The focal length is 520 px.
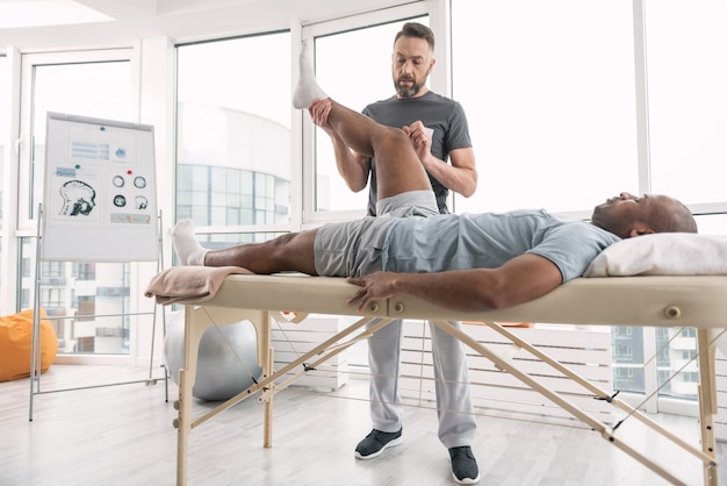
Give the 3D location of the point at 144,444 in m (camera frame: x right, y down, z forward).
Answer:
(-0.75, 0.69, 1.79)

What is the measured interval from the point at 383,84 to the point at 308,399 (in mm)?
1759

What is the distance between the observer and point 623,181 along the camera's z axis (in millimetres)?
2395

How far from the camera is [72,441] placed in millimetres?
1819

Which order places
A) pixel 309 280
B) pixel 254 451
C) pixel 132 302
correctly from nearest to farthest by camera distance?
1. pixel 309 280
2. pixel 254 451
3. pixel 132 302

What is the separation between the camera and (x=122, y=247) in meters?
2.60

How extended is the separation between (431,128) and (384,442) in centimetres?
106

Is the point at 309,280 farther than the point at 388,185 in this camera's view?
No

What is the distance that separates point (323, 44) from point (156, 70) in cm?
111

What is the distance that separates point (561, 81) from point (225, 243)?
7.14 feet

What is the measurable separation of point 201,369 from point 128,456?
0.56 metres

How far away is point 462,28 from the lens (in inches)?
109

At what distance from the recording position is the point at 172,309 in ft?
10.7

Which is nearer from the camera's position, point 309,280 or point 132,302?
point 309,280

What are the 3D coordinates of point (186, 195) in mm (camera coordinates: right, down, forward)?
(-1168, -310, 3416)

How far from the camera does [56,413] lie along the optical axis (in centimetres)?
219

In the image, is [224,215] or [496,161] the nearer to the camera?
[496,161]

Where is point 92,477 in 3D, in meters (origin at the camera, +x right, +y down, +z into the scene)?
(-0.78, 0.67, 1.49)

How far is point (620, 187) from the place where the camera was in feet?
7.88

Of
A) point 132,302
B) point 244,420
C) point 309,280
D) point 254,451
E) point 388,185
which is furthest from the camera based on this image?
point 132,302

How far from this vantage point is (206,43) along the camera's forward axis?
3.42 metres

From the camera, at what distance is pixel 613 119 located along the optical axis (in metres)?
2.42

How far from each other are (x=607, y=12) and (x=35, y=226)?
357 cm
